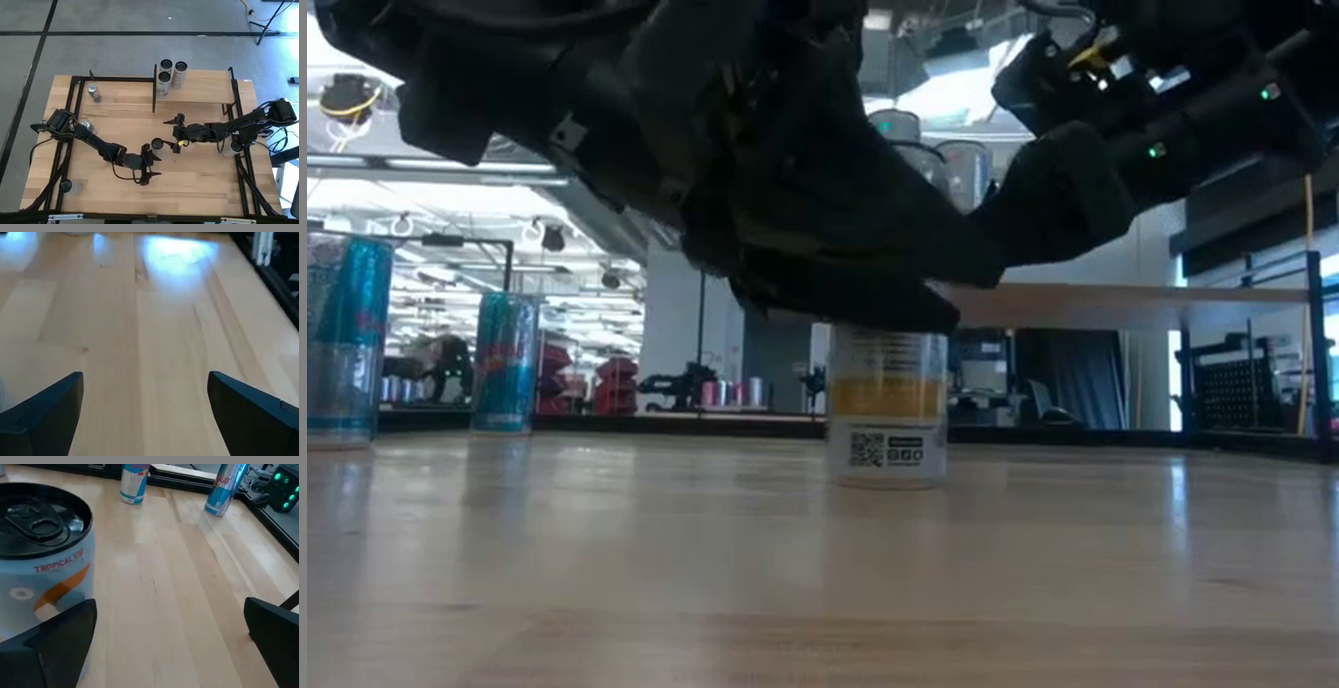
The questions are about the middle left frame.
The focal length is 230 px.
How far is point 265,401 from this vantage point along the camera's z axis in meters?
0.079

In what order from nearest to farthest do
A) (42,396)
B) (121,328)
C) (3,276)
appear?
(42,396) → (121,328) → (3,276)

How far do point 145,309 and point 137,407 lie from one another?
0.398 ft

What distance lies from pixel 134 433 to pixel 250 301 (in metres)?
0.236

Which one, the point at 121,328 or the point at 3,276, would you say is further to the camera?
the point at 3,276

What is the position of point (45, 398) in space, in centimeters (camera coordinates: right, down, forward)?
(-3.5, 1.8, 7.4)

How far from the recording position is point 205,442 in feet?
0.571

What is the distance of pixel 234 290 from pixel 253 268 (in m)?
0.088

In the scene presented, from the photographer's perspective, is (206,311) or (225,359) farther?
(206,311)

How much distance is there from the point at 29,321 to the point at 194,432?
0.597ft

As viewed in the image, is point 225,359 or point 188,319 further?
point 188,319

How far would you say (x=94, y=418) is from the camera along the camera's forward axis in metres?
0.168

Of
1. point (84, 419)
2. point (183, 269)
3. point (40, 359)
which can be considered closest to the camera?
point (84, 419)

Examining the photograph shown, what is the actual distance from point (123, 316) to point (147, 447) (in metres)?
0.137

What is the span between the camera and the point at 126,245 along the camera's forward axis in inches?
14.21

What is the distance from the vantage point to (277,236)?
1.555 feet

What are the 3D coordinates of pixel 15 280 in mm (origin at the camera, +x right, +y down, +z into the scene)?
(-160, -77, 256)

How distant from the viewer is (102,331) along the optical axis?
8.95 inches

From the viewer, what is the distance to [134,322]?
0.245m

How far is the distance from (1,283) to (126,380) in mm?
191

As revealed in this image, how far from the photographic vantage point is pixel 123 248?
1.162ft

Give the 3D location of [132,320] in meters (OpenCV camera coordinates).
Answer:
(-0.019, -0.025, 0.246)

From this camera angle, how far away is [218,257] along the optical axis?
389mm
